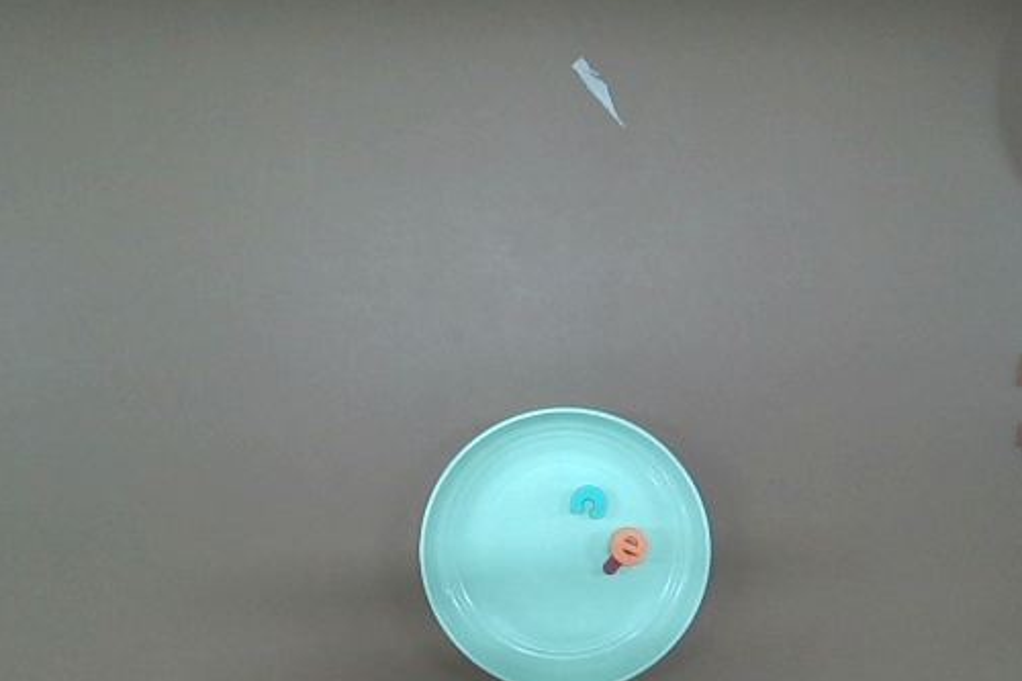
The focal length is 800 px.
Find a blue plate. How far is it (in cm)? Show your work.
Pixel: (522, 594)
Endpoints: (420, 551), (710, 551)
Apparent size = 710 - 420 = 290 px
Real size ~ 19.8 cm
Distance from the camera = focal length * real size / apparent size = 800 * 19.8 / 290 = 54.6 cm
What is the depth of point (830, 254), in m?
0.55
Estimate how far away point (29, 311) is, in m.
0.54
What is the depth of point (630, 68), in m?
0.54
